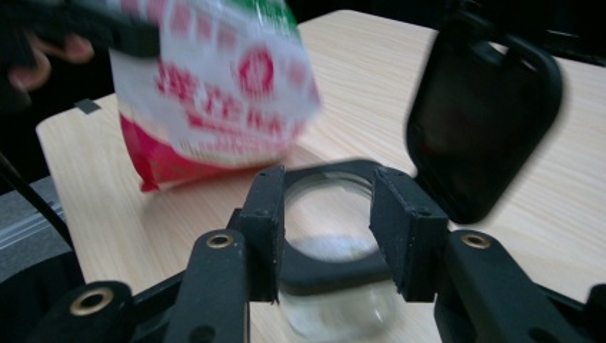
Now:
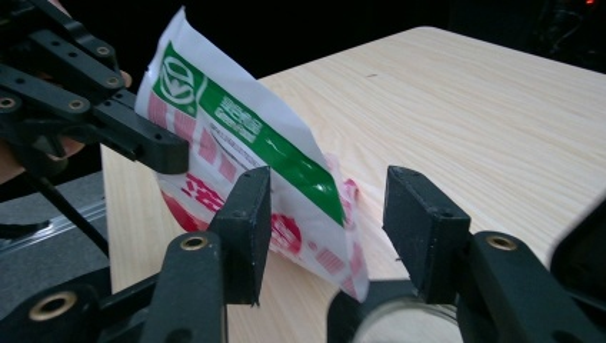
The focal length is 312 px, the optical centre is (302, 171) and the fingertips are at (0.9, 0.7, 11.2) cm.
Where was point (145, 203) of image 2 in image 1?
[95, 176]
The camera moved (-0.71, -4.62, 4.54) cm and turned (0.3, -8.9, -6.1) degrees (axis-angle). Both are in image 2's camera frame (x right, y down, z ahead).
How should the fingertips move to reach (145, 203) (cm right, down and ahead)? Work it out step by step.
In image 1: (95, 176)
Lens distortion: small
With the camera's turn undone = (95, 176) rotated by (-0.3, 8.9, 6.1) degrees = (159, 159)
Disparity in y = 159 - 203 = -44 px
Pixels from centre = 159 - 171 = -12 px
Depth = (focal length * move down - pixels from centre * move ahead) / disparity = (312 * (-4.62) - (-12) * 4.54) / (-44) = (-1441.44 - (-54.48)) / (-44) = -1386.96 / (-44) = 31.5 cm
Right of the camera ~ -16.0 cm
Down from the camera ~ 3.3 cm
From the fingertips = (right, down, depth) - fingertips = (-16.0, 3.3, 31.5) - (0.9, 0.7, 11.2) = (-16.9, 2.6, 20.3) cm
Between the fingers? no
